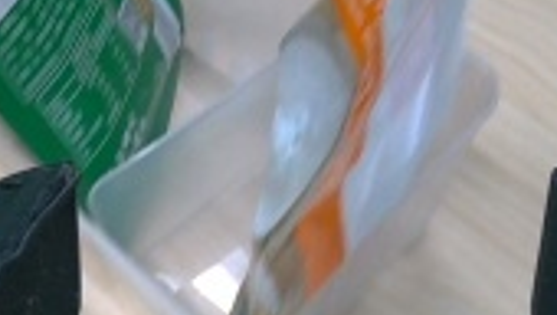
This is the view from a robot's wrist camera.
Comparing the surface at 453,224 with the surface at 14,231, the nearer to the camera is the surface at 14,231.
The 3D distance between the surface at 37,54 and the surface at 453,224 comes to 20.2 cm.
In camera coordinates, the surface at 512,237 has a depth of 33.7 cm.
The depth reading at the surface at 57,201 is 8.5 cm.
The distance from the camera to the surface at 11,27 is 24.5 cm.
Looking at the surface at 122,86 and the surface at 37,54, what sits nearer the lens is the surface at 37,54.
